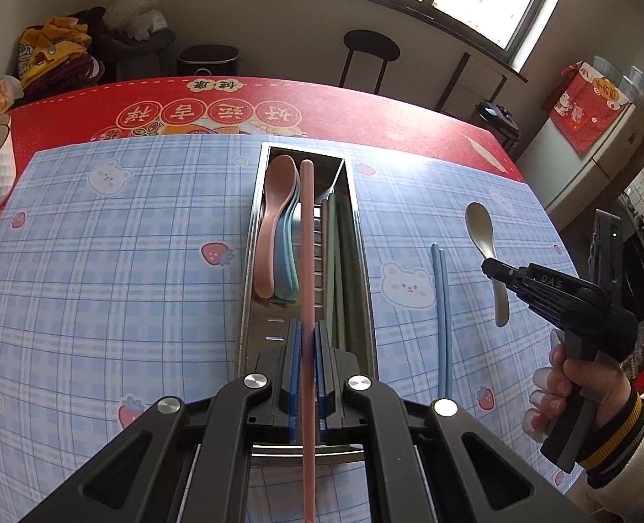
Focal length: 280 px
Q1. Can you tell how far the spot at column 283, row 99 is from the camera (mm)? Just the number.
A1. 411

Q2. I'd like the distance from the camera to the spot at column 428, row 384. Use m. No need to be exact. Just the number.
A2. 0.23

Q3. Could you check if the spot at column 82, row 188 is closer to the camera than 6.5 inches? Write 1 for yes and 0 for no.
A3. 0

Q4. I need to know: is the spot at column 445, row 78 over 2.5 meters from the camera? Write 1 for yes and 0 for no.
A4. 0

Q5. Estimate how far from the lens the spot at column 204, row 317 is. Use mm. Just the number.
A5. 208

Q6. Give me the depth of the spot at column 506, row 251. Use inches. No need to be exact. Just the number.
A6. 14

